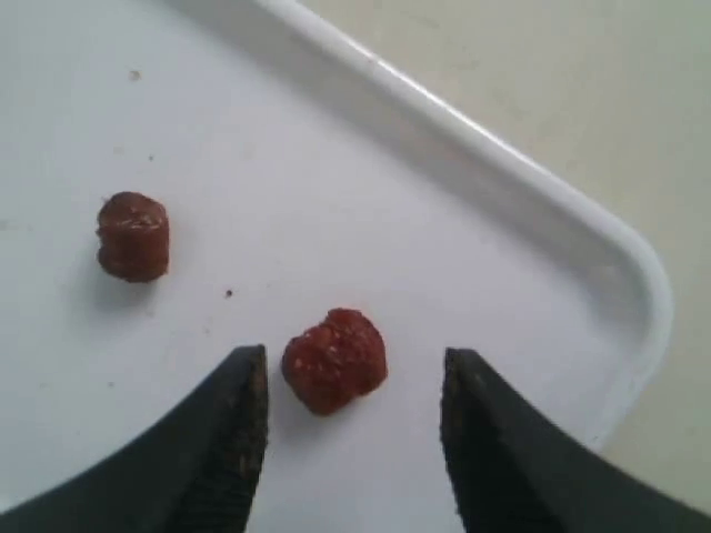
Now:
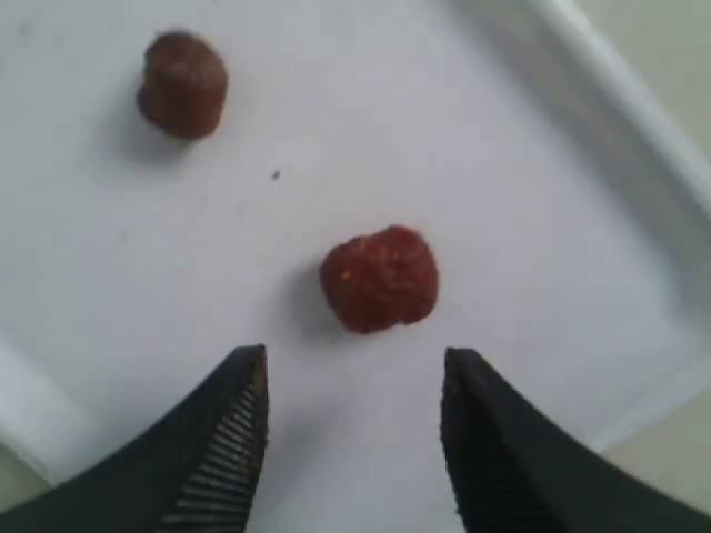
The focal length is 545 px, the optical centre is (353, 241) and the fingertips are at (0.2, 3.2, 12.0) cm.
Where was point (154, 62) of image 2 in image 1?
[107, 224]
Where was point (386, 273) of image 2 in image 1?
[331, 352]
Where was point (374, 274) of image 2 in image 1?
[322, 356]
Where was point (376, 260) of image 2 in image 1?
[320, 343]
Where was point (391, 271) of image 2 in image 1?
[335, 349]
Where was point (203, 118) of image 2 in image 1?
[156, 257]
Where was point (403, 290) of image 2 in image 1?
[348, 363]
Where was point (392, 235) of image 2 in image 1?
[331, 318]
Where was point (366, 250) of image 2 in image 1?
[311, 336]
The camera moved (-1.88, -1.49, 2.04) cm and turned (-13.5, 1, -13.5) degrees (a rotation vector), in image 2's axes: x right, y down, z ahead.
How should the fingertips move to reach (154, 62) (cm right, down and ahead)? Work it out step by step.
In image 1: (107, 224)
Lens distortion: small
Without the rotation = (107, 224) rotated by (13.5, -1, 13.5) degrees = (110, 30)
Disparity in x = 110 - 154 = -44 px
Pixels from centre = 110 - 353 = -243 px
Depth = (focal length · move right - pixels from centre · move ahead) / disparity = (545 · (-1.88) - (-243) · 2.04) / (-44) = (-1024.6 - (-495.72)) / (-44) = -528.88 / (-44) = 12.0 cm
Right of the camera = (x - centre x) · depth / focal length = (154 - 353) · 12.0 / 545 = -4.4 cm
Down from the camera = (y - centre y) · depth / focal length = (62 - 241) · 12.0 / 545 = -3.9 cm
From the fingertips = (right, down, depth) - fingertips = (-4.4, -3.9, 12.0) - (0.2, 3.2, 12.0) = (-4.6, -7.1, 0.0) cm
Would the fingertips close on that exact spot? no
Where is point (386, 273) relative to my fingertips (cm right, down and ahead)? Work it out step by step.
In image 1: (331, 352)
Lens distortion: small
Without the rotation = (331, 352) rotated by (13.5, -1, 13.5) degrees = (312, 214)
Disparity in x = 312 - 386 = -74 px
Pixels from centre = 312 - 353 = -41 px
Depth = (focal length · move right - pixels from centre · move ahead) / disparity = (545 · (-1.88) - (-41) · 2.04) / (-74) = (-1024.6 - (-83.64)) / (-74) = -940.96 / (-74) = 12.7 cm
Right of the camera = (x - centre x) · depth / focal length = (386 - 353) · 12.7 / 545 = 0.8 cm
Down from the camera = (y - centre y) · depth / focal length = (273 - 241) · 12.7 / 545 = 0.7 cm
From the fingertips = (right, down, depth) - fingertips = (0.8, 0.7, 12.7) - (0.2, 3.2, 12.0) = (0.6, -2.5, 0.7) cm
Would the fingertips close on that exact spot? no
